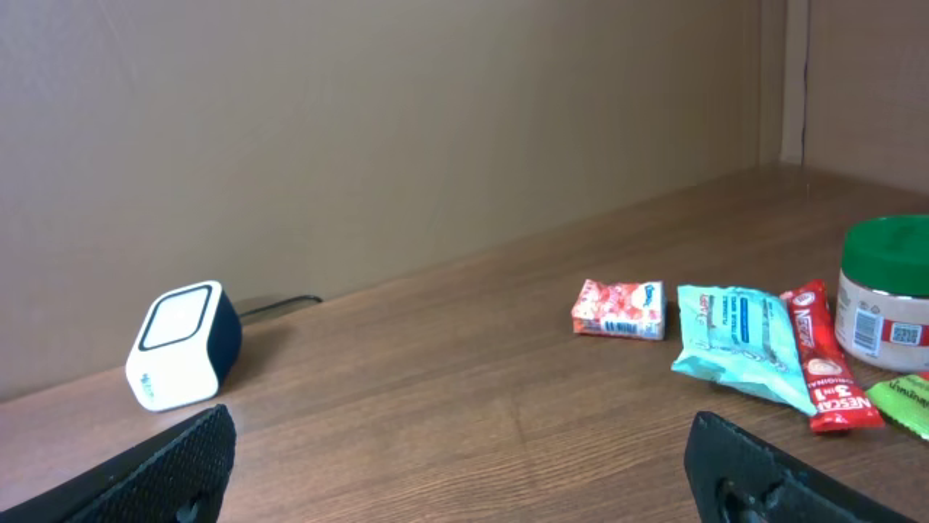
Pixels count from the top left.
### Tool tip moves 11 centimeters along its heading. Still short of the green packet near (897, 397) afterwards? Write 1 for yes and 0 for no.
1

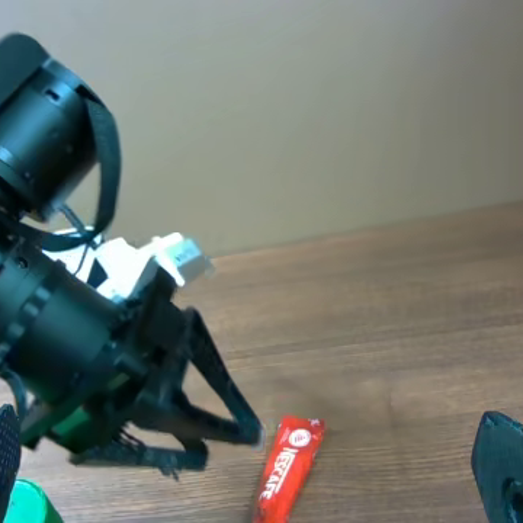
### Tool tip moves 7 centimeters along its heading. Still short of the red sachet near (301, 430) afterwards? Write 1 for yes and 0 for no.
1

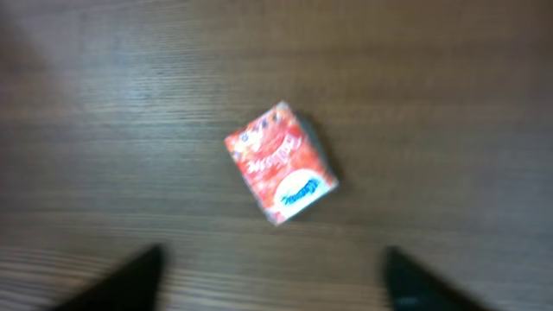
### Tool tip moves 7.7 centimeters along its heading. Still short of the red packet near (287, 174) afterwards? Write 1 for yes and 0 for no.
1

